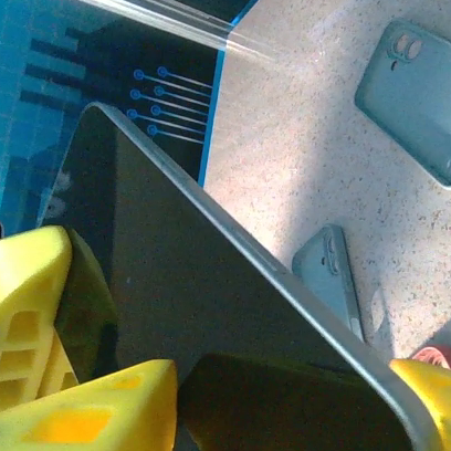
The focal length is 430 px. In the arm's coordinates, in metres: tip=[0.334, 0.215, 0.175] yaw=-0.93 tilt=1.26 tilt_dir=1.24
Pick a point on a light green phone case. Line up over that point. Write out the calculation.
Light green phone case: at (441, 102)
Where the gripper would land: (283, 382)
Offset right in the image ≈ -0.058 m (measured parallel to the ground, though from here the point appears right of the landing spot)
Offset up in the image ≈ 0.187 m
Image right, in the arm's axes = (cos(yaw), sin(yaw)) = (cos(-0.93), sin(-0.93)) = (0.598, -0.802)
Image up, in the arm's axes = (-sin(yaw), cos(yaw)) = (0.802, 0.598)
Move = offset right × image right + offset up × image up = -0.058 × (0.598, -0.802) + 0.187 × (0.802, 0.598) = (0.115, 0.158) m
Target = tip + move = (0.334, 0.215) + (0.115, 0.158) = (0.449, 0.373) m
Distance to move = √(0.115² + 0.158²) = 0.195 m
Lined up to begin with (within 0.02 m)? 0.195 ≥ 0.02, so no
